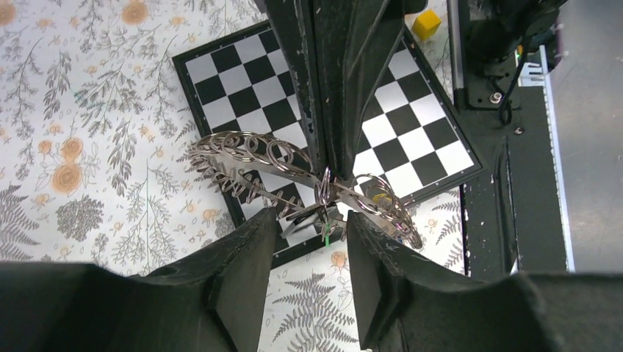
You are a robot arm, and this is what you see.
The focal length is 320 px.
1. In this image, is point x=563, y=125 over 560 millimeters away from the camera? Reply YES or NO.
NO
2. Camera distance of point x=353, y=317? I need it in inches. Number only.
14.8
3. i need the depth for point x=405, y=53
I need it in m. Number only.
0.427
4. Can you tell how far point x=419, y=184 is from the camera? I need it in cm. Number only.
38.8
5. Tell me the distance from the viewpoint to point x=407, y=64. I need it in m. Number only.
0.424
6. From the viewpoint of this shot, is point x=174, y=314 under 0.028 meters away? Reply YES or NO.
NO
